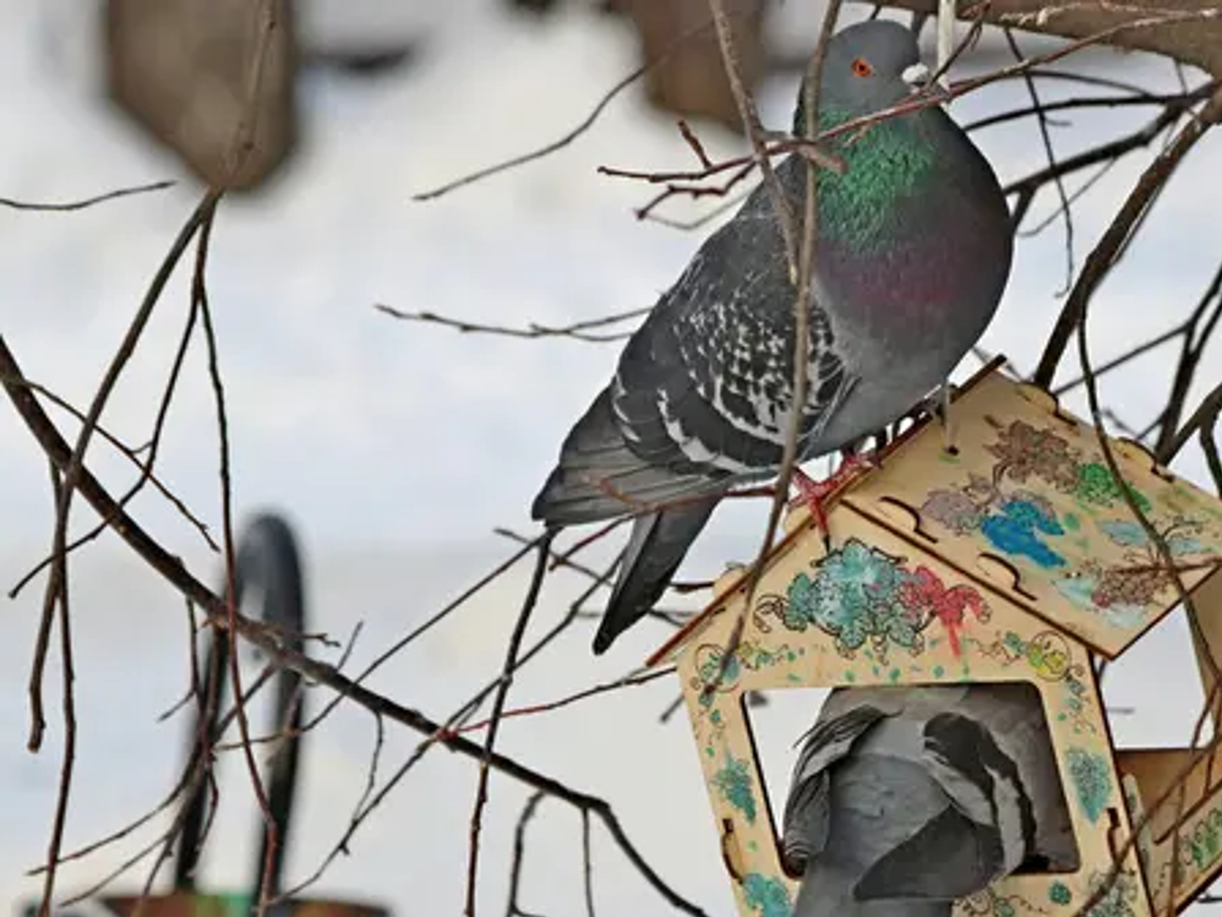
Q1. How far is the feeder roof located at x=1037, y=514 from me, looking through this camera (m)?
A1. Estimated at 1.535 m.

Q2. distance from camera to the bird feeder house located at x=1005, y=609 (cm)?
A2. Estimated at 148.7 cm.

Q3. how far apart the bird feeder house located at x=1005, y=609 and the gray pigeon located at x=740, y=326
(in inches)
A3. My estimate is 8.2 in.

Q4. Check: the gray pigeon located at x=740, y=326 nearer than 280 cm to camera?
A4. yep

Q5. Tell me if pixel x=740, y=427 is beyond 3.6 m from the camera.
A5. nope

